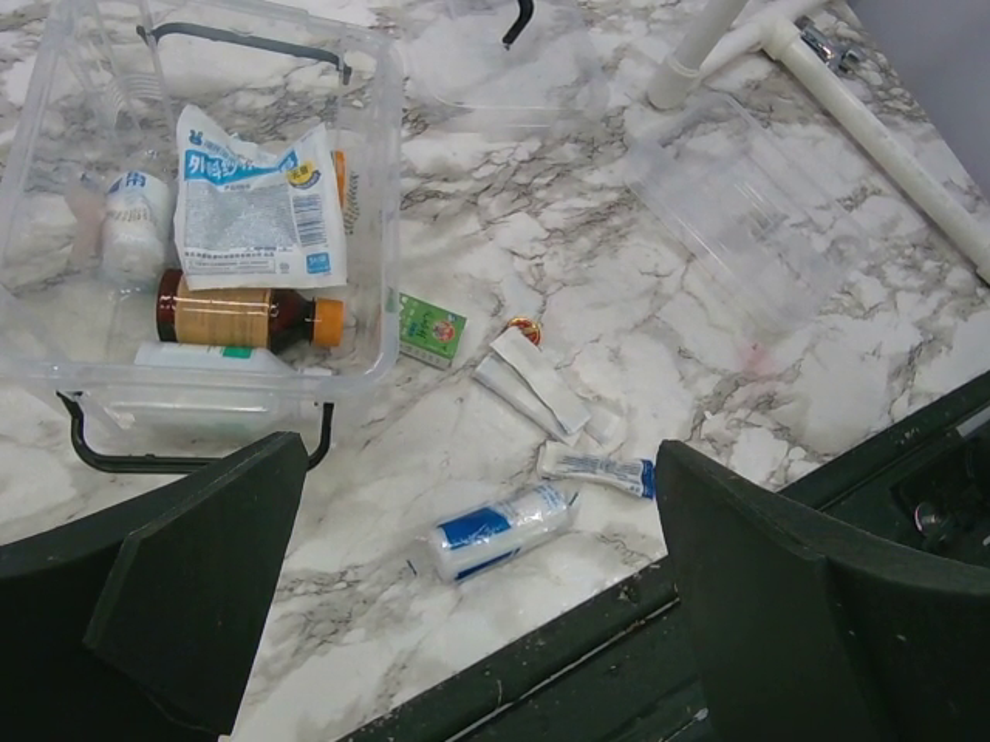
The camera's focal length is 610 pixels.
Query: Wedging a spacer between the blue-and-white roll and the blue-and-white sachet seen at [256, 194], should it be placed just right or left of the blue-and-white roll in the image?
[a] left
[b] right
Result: [a] left
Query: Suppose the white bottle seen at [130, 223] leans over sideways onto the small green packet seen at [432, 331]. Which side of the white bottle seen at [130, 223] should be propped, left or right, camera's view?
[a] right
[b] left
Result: [a] right
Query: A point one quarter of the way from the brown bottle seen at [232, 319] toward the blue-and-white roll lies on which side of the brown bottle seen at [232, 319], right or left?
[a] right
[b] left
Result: [a] right
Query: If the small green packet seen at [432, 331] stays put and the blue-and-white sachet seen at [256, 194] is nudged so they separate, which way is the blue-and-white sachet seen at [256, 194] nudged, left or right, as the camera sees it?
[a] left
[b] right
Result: [a] left
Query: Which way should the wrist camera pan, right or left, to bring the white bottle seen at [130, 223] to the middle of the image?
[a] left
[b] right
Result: [a] left
